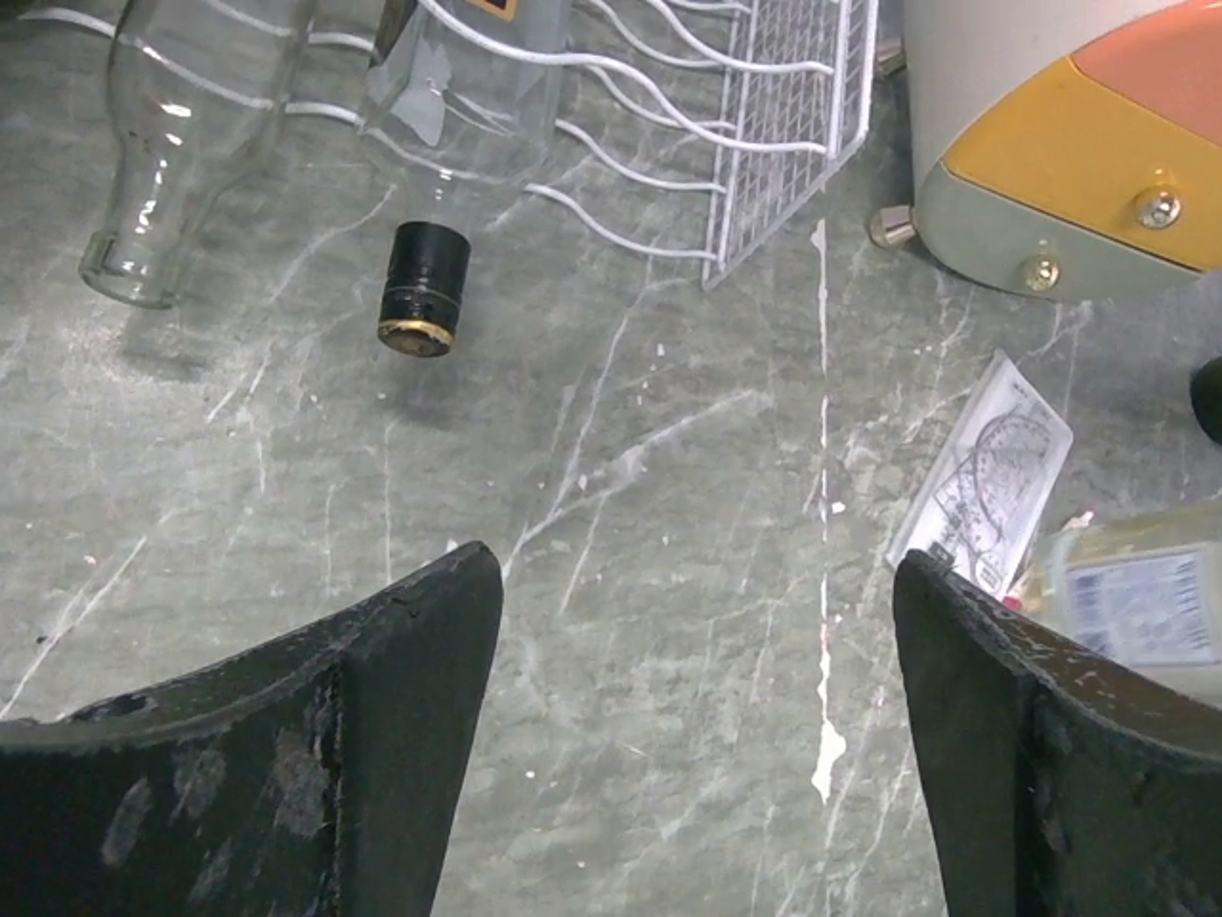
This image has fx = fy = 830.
**A bar sliding in from the left side of the image would reach which one last, the black cap seen at (430, 249) or the small white packet seen at (970, 524)?**
The small white packet.

**If the image were mistakenly rotated 180 degrees, which side of centre would the small white packet seen at (970, 524) land on, right or left?**
Left.

**Which wording, closer to or farther from, turns 'the small white packet seen at (970, 524) is ___ the lens than the black cap seen at (430, 249)' into a correct statement?**
Farther from.

